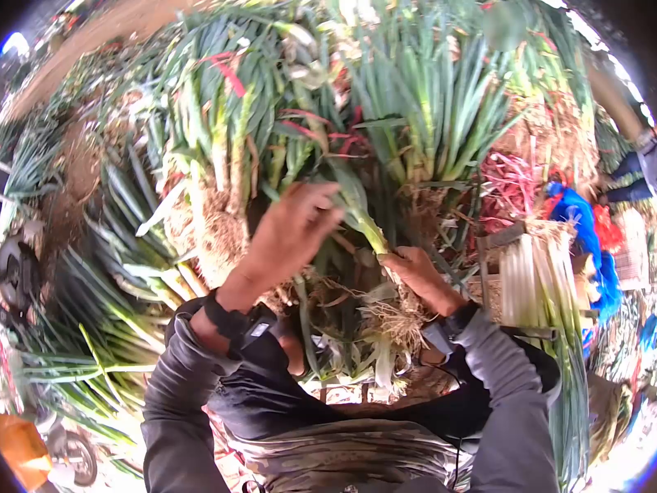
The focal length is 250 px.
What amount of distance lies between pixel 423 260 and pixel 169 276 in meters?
0.713

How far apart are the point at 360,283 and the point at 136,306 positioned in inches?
30.03

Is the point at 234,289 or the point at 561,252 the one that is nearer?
the point at 234,289

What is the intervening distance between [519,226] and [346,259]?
19.40 inches

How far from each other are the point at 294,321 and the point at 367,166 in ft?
1.791

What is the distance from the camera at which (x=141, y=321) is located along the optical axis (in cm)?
63.9

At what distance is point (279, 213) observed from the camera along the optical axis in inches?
10.74

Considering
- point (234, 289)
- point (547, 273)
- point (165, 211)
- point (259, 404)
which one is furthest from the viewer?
point (165, 211)

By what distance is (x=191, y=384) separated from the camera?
0.781 ft

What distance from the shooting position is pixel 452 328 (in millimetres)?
372

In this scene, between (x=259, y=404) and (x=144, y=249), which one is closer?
(x=259, y=404)

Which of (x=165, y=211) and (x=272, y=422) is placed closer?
(x=272, y=422)

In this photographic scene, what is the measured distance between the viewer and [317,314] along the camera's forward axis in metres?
0.702

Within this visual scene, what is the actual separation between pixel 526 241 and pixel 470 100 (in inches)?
19.68

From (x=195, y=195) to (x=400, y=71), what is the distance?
2.391 feet

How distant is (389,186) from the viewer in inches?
29.38

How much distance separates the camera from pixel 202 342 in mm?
252

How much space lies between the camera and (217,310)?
25.5 cm

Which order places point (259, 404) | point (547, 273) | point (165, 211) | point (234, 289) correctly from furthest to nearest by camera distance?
point (165, 211)
point (547, 273)
point (259, 404)
point (234, 289)

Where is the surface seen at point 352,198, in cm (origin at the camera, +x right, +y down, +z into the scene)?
(5.5, -10.8, 55.9)

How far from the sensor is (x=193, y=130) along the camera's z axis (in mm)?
540

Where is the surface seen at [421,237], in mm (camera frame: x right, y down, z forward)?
(281, -27, 726)

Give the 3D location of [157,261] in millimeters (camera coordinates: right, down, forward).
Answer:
(-557, 46, 685)
